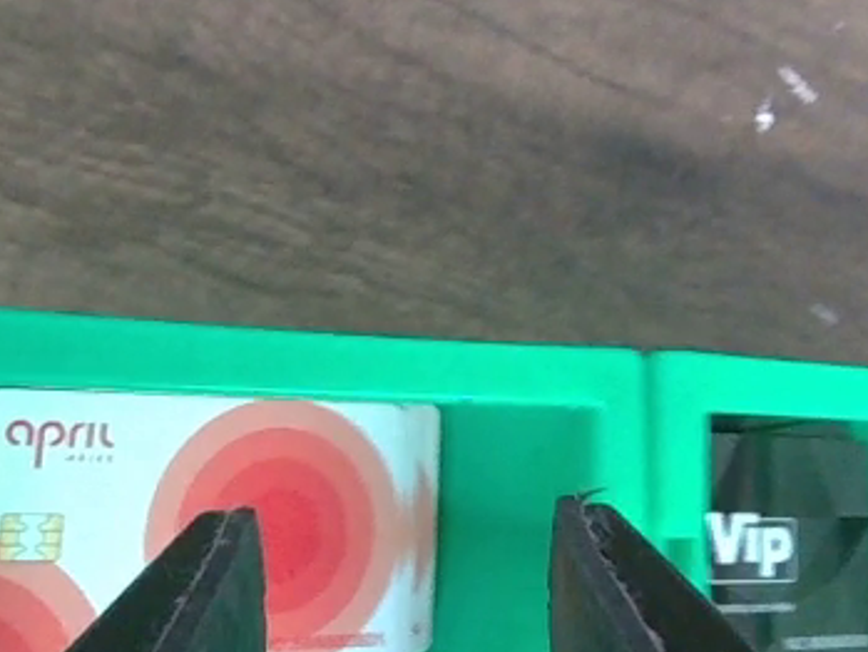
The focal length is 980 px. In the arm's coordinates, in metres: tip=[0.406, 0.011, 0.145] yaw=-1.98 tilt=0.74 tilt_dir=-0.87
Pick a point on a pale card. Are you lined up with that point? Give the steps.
Pale card: pixel (95, 506)
Where the gripper would land if lowered straight down: (202, 494)
Error right in the picture ≈ -0.021 m
Error up in the picture ≈ -0.002 m
Picture right, in the arm's axes = (cos(yaw), sin(yaw)) = (cos(-1.98), sin(-1.98)) = (-0.398, -0.917)
Picture up, in the arm's axes = (-sin(yaw), cos(yaw)) = (0.917, -0.398)
Move = error right * picture right + error up * picture up = -0.021 * (-0.398, -0.917) + (-0.002) * (0.917, -0.398) = (0.007, 0.020) m
Target = tip + move = (0.406, 0.011) + (0.007, 0.020) = (0.413, 0.031) m
Distance to move = sqrt(0.007^2 + 0.020^2) = 0.021 m
Lined up (within 0.02 m)? 0.021 >= 0.02, so no
